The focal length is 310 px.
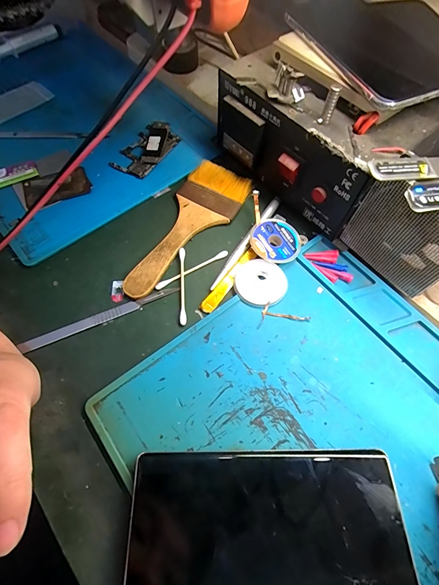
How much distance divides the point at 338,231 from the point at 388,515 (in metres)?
0.205

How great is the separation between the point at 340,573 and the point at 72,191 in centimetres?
35.5

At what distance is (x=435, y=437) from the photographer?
212 mm

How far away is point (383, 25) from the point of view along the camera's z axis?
29.6 centimetres

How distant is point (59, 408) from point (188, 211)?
0.645ft

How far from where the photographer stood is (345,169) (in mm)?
224

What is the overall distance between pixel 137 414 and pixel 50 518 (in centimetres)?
7.5

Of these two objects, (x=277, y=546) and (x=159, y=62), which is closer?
(x=277, y=546)

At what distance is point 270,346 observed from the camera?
24.1cm

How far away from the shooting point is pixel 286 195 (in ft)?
0.957

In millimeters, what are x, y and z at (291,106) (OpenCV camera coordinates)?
(55, -143, 238)

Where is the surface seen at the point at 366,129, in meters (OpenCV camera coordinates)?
(0.108, -0.119, 0.226)

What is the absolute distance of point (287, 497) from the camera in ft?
0.615

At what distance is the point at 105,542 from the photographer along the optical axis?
7.27 inches

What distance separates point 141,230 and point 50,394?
154mm

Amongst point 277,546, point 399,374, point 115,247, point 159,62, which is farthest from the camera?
point 115,247

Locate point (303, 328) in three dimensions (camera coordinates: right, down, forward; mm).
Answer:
(67, 29, 248)

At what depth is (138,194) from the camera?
307mm

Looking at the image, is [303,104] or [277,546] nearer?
[277,546]

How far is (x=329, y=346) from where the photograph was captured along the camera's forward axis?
241 millimetres

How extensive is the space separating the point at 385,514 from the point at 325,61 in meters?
0.308

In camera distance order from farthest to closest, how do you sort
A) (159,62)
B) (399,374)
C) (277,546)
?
(399,374)
(159,62)
(277,546)

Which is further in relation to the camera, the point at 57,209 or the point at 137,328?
the point at 57,209
